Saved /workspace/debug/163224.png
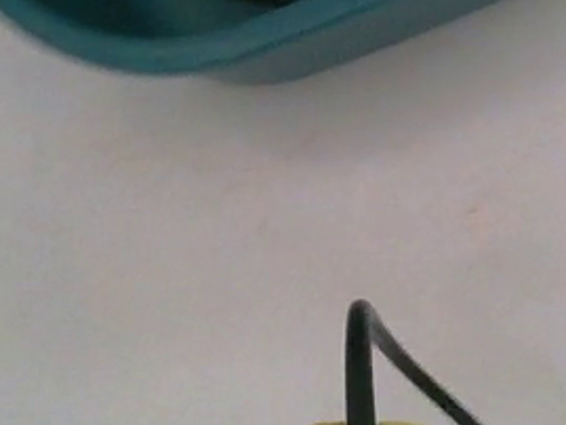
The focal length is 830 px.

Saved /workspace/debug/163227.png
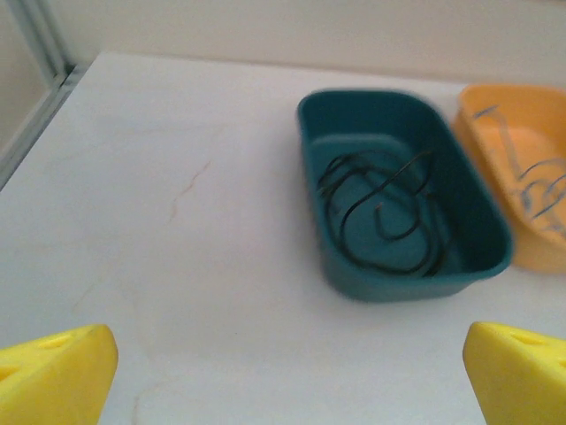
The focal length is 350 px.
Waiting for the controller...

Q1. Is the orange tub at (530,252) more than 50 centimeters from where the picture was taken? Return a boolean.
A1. False

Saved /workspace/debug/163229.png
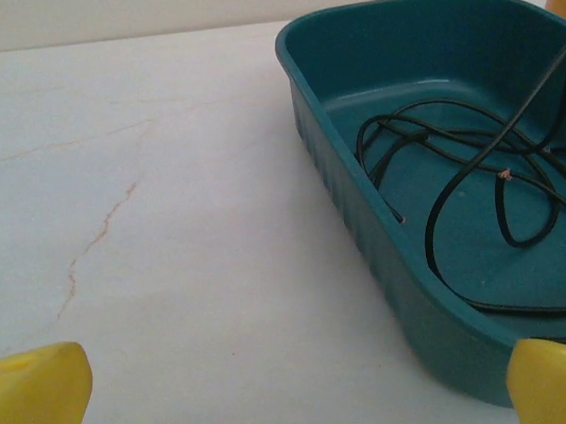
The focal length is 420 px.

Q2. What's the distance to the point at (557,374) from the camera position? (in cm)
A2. Approx. 7.6 centimeters.

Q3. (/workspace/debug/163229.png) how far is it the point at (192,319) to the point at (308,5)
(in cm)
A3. Approx. 34.7 centimeters.

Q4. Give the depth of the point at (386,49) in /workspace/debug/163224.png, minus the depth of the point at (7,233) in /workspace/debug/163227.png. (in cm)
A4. -12.9 centimeters.

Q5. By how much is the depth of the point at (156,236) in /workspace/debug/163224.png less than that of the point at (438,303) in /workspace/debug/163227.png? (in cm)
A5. 10.7 centimeters.

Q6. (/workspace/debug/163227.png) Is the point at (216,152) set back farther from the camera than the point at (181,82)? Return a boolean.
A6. False

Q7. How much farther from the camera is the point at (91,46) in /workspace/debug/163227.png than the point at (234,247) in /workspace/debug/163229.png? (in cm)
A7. 30.2 centimeters.

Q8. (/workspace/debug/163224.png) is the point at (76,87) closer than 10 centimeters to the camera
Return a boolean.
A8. False

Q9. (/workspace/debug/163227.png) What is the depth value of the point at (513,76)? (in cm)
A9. Approx. 55.1 centimeters.

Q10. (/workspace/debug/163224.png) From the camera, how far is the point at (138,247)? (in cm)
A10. Approx. 21.0 centimeters.

